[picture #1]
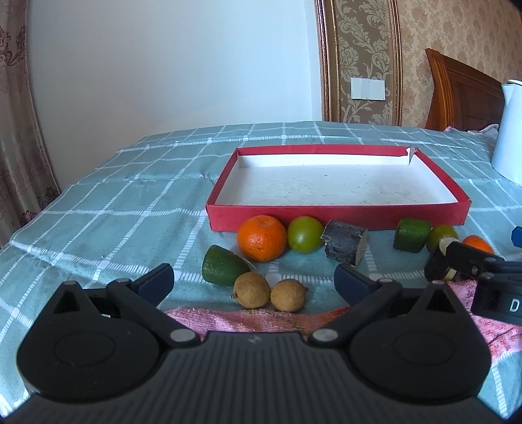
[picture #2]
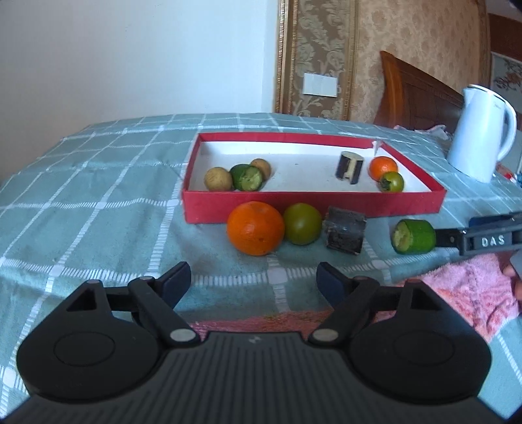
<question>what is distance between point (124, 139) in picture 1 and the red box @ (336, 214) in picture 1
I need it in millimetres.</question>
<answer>~926 mm</answer>
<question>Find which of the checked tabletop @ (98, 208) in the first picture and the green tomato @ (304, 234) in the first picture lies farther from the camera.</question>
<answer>the checked tabletop</answer>
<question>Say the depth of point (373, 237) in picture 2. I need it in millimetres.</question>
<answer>~211 mm</answer>
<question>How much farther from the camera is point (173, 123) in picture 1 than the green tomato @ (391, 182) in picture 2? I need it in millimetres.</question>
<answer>607 mm</answer>
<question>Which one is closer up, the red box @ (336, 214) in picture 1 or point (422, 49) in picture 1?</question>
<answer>the red box @ (336, 214) in picture 1</answer>
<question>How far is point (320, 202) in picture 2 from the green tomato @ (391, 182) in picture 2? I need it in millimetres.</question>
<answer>~125 mm</answer>
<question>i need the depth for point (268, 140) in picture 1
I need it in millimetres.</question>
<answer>~541 mm</answer>
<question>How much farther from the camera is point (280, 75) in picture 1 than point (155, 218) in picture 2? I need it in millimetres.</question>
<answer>622 mm</answer>
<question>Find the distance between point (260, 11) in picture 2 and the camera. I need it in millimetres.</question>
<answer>~717 mm</answer>
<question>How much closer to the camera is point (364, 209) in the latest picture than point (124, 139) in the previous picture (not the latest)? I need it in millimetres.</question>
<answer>636 mm</answer>
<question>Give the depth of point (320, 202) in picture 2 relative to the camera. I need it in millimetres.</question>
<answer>~213 mm</answer>
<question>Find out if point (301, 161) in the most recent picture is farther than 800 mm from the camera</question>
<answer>no</answer>
